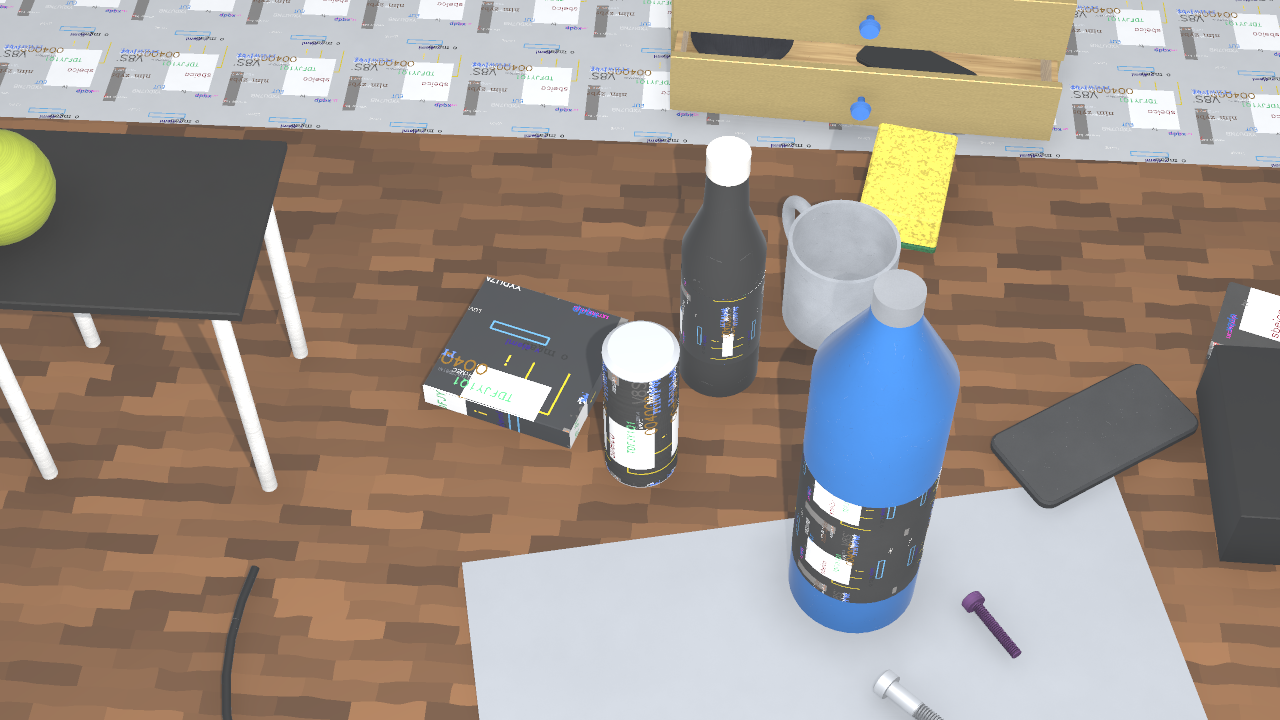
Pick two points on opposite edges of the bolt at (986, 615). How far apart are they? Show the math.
Physical size ~ 5.2 cm
Opposite edges: (967, 595), (1021, 651)
Apparent size = sqrt((1021 - 967)**2 + (651 - 595)**2) = 78 px
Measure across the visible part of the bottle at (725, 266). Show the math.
Physical size ~ 5.9 cm
Opposite edges: (681, 264), (764, 268)
Apparent size = sqrt((764 - 681)**2 + (268 - 264)**2) = 83 px
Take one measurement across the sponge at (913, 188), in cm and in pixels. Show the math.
Physical size ~ 6.5 cm
Opposite edges: (866, 179), (946, 195)
Apparent size = sqrt((946 - 866)**2 + (195 - 179)**2) = 82 px
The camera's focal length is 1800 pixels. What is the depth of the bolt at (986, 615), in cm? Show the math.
Distance from the camera = focal length * physical size / apparent size = 1800 * 5.2 / 78 = 120.0 cm
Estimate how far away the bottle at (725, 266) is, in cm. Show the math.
Distance from the camera = focal length * physical size / apparent size = 1800 * 5.9 / 83 = 128.0 cm
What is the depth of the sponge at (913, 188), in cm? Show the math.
Distance from the camera = focal length * physical size / apparent size = 1800 * 6.5 / 82 = 142.7 cm
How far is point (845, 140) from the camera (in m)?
2.409
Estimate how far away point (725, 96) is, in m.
2.401
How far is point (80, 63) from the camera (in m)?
2.508
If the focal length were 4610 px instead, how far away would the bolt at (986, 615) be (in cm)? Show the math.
Distance from the camera = focal length * physical size / apparent size = 4610 * 5.2 / 78 = 307.3 cm
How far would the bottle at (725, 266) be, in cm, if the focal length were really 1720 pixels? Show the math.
Distance from the camera = focal length * physical size / apparent size = 1720 * 5.9 / 83 = 122.3 cm
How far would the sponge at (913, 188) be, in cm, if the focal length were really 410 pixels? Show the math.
Distance from the camera = focal length * physical size / apparent size = 410 * 6.5 / 82 = 32.5 cm
